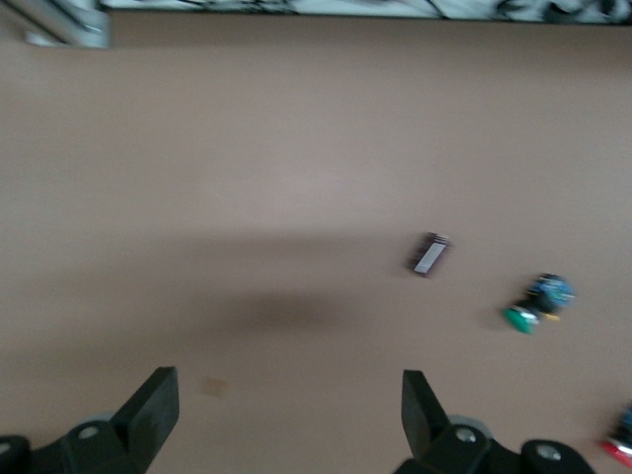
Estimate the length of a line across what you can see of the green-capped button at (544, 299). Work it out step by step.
Physical span ~ 8.6 cm
Opposite edges: (515, 328), (566, 280)
Apparent span = sqrt((566 - 515)**2 + (328 - 280)**2) = 70 px
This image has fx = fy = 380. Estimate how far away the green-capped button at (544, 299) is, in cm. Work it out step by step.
Distance = focal length * physical span / apparent span = 380 * 8.6 / 70 = 46.7 cm
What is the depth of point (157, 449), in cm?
13.2
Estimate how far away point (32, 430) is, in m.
0.477
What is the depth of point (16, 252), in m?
0.460
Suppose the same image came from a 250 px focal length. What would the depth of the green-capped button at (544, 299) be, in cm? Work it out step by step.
Distance = focal length * physical span / apparent span = 250 * 8.6 / 70 = 30.7 cm
